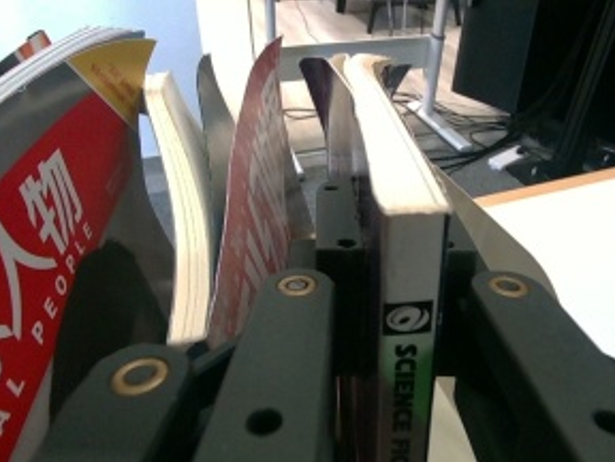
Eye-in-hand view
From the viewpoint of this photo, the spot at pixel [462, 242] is 85 mm away.
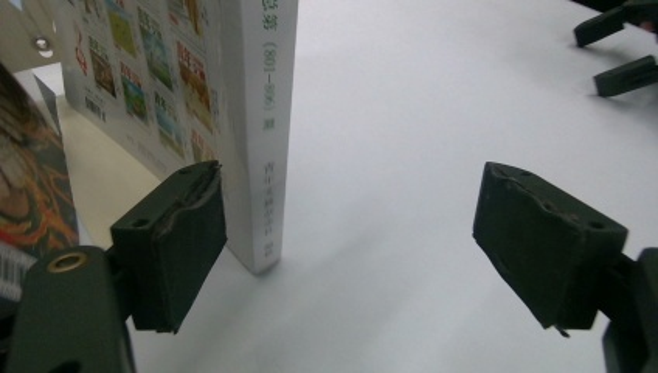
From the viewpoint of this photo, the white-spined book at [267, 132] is 116 mm away.
